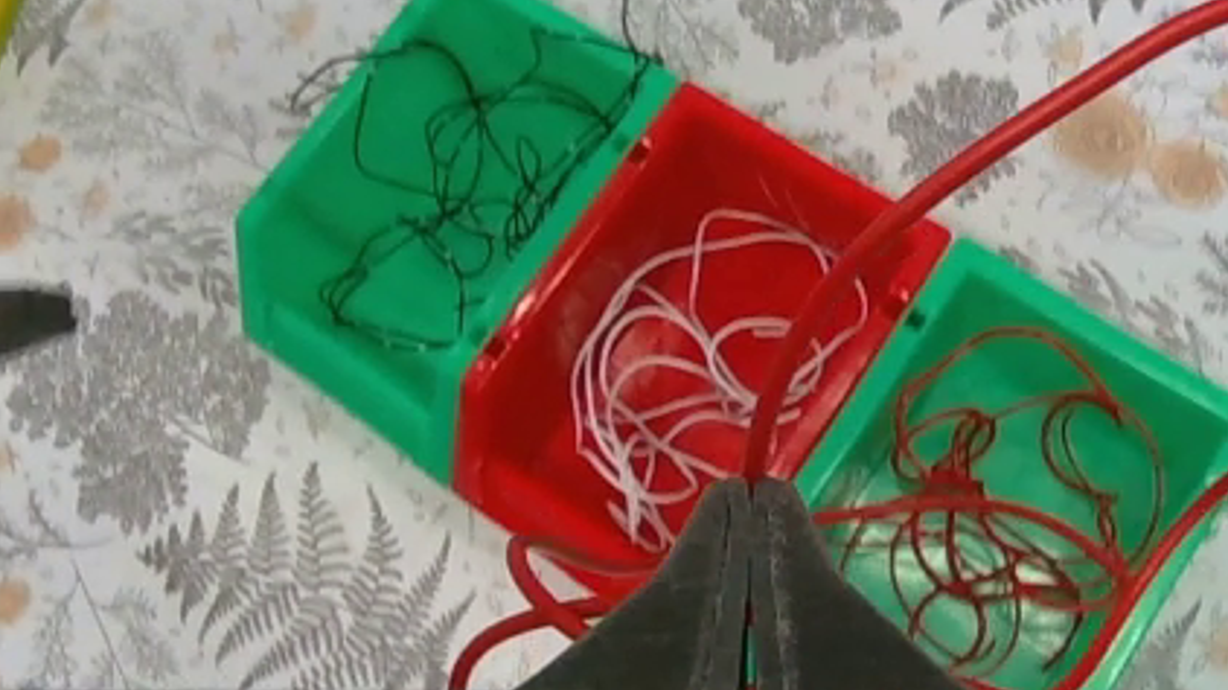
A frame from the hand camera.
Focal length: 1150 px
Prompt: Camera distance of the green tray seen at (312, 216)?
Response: 46.2 centimeters

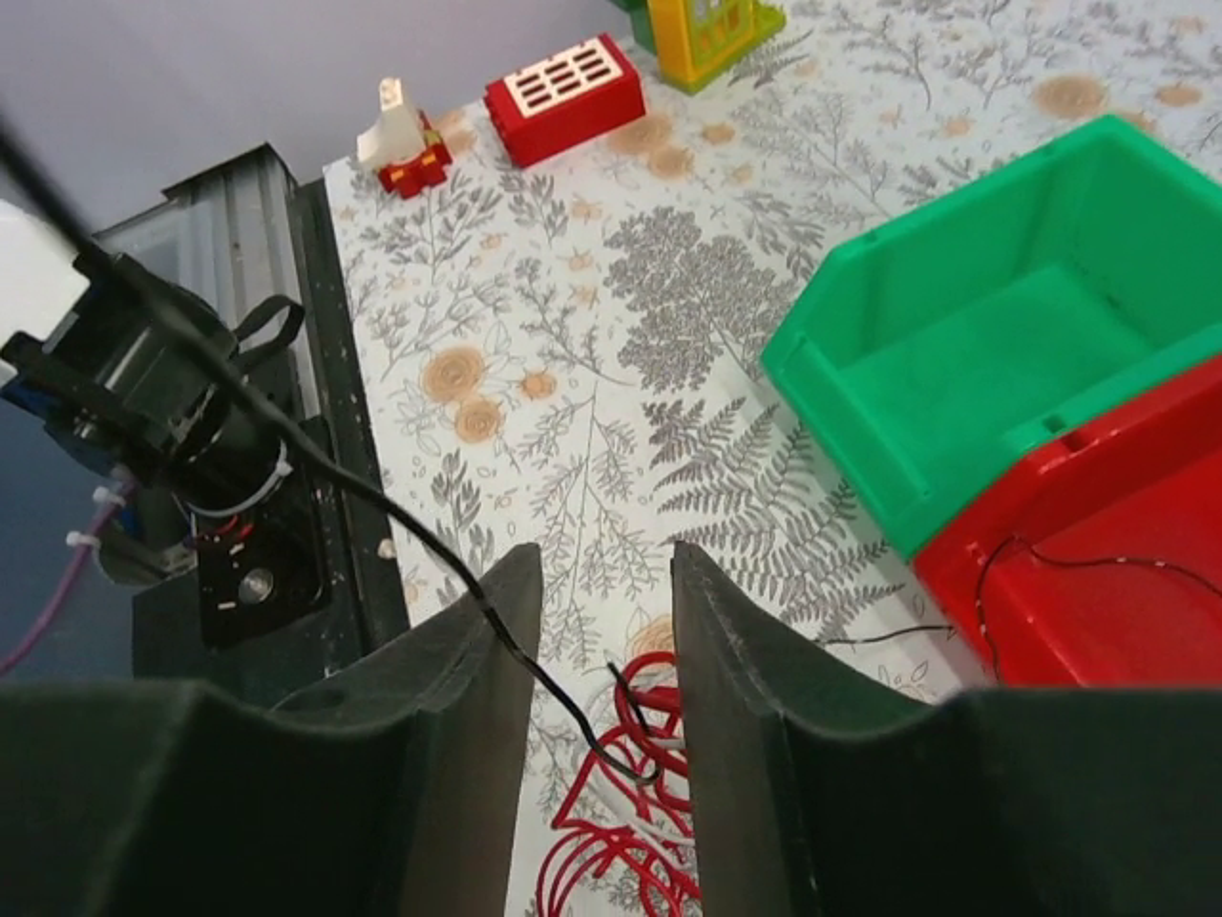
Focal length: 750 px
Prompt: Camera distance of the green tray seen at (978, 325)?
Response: 37.6 centimeters

